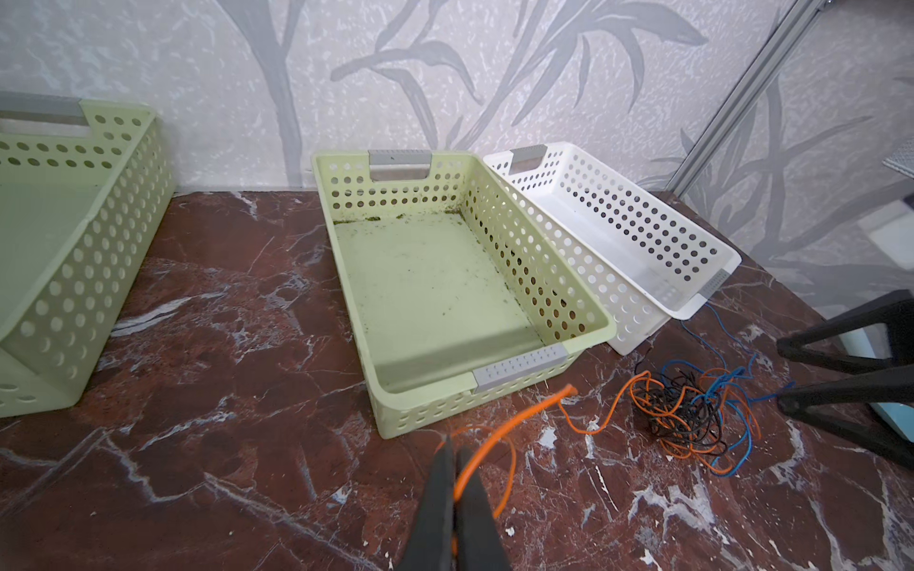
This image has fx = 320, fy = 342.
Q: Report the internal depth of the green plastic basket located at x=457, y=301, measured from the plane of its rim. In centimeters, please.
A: 8cm.
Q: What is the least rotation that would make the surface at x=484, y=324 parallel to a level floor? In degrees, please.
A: 1 degree.
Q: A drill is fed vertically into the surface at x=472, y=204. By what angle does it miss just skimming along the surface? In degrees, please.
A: 4 degrees.
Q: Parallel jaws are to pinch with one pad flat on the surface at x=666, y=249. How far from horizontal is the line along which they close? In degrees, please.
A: 3 degrees.
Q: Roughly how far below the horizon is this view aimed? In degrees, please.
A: 45 degrees.
